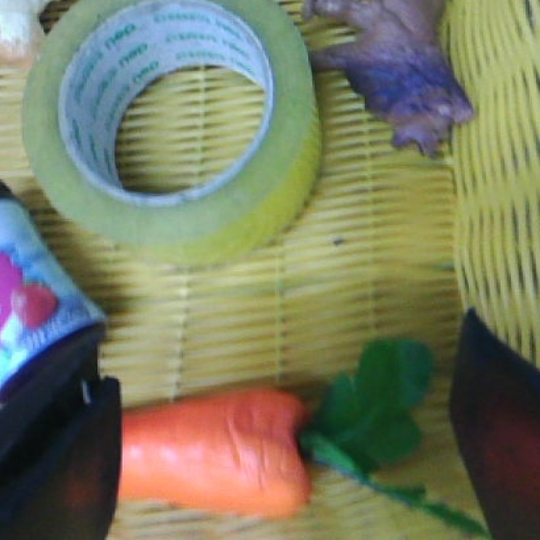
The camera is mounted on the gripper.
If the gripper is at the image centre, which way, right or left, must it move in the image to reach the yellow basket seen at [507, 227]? right
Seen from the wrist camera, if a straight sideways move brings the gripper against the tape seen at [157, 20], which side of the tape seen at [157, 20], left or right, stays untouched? left
